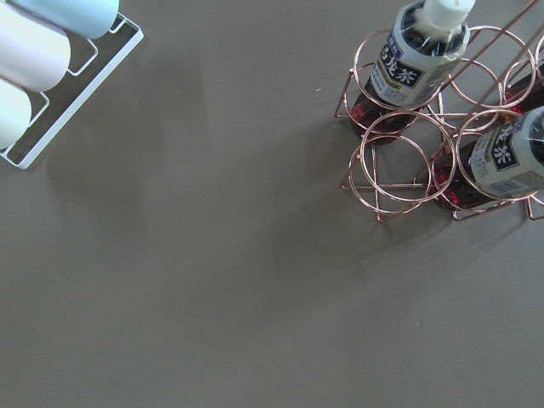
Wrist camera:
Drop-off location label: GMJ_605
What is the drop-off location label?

GMJ_605

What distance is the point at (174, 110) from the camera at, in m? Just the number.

0.487

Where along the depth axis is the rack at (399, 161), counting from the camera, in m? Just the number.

0.471

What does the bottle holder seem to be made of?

It seems to be made of copper-coloured metal wire.

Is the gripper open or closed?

The gripper isn't visible in the photo, so I can't tell whether it's open or closed.

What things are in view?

There are bottles of dark red liquid in a copper wire holder, and pale cups on a white and dark rack, all on a grey surface.

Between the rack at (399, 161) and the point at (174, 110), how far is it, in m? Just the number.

0.280

